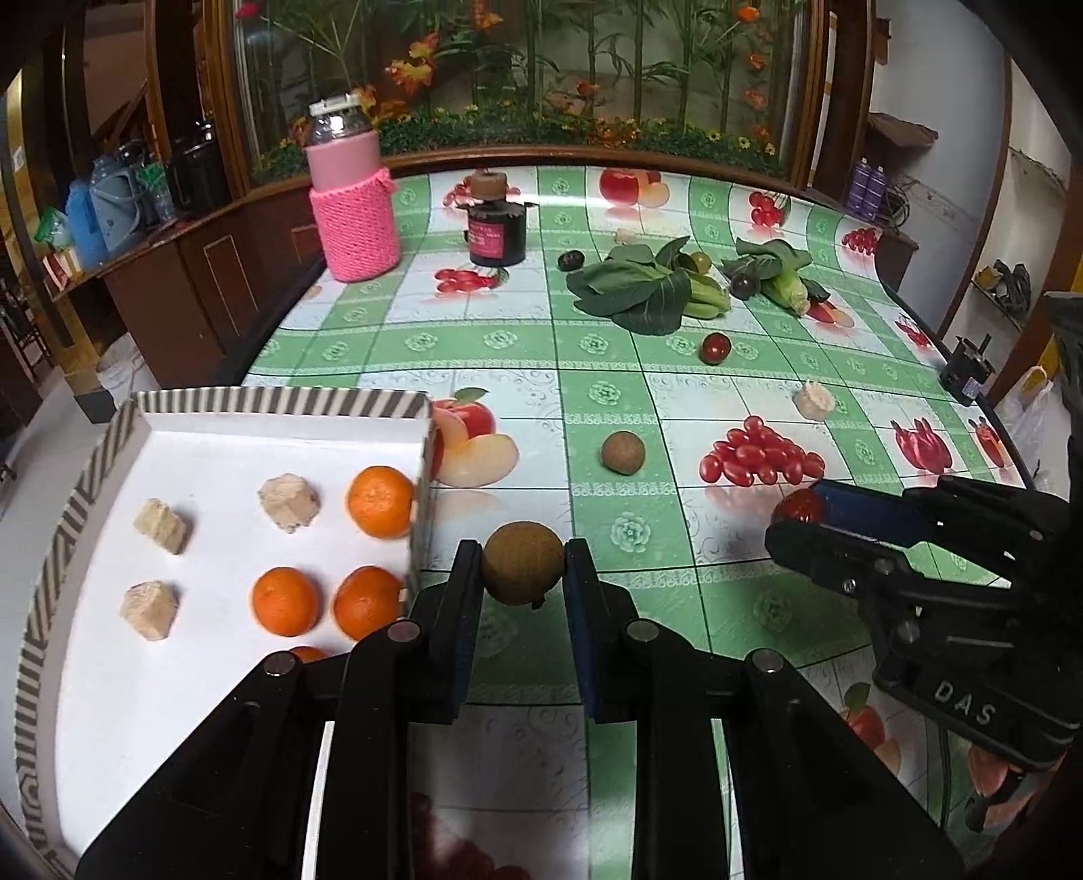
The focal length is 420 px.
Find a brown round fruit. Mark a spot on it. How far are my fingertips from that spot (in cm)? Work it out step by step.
Where the fingertips would meet: pixel (521, 552), depth ≈ 13.1 cm
Brown round fruit: pixel (524, 554), depth ≈ 10.8 cm
Ahead = object depth - fingertip depth = 10.8 - 13.1 = -2.3 cm
Right of the fingertips ≈ 0.1 cm
Down from the fingertips ≈ -0.5 cm
Total distance = sqrt(ahead^2 + right^2 + down^2) = sqrt((-2.3)^2 + 0.1^2 + (-0.5)^2) = 2.4 cm
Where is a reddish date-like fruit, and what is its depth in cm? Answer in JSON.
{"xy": [750, 456], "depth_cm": 22.3}
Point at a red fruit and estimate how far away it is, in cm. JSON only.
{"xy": [709, 466], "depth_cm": 21.9}
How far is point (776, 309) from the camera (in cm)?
34.7
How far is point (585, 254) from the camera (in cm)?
39.8
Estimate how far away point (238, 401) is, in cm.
20.0
